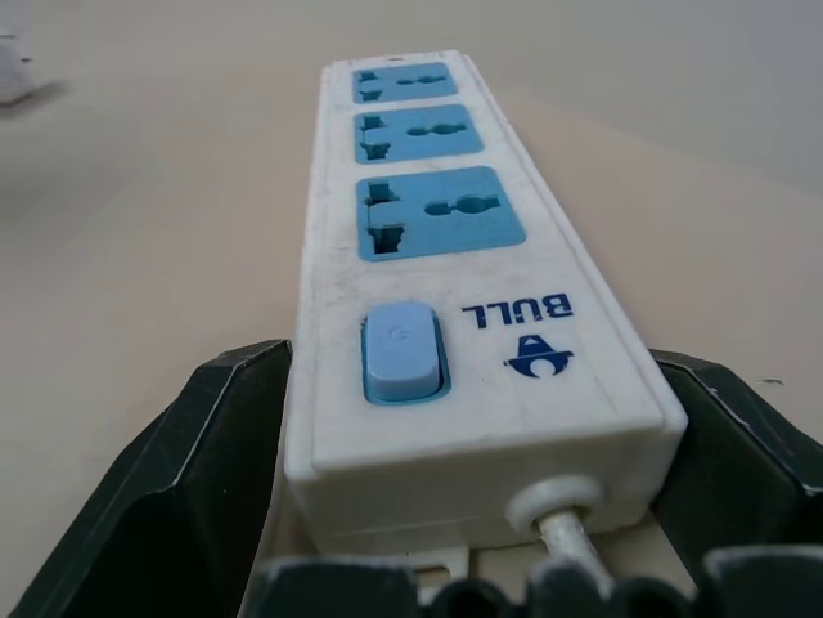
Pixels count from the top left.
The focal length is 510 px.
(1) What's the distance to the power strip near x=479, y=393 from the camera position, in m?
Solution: Seen from the camera, the power strip near x=479, y=393 lies at a depth of 0.073 m.
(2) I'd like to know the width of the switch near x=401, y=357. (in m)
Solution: The width of the switch near x=401, y=357 is 0.011 m.
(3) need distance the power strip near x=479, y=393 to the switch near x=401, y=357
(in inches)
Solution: As the crow flies, the power strip near x=479, y=393 to the switch near x=401, y=357 is 0.5 in.
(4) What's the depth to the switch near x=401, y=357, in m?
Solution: From the lens, the switch near x=401, y=357 is about 0.073 m away.
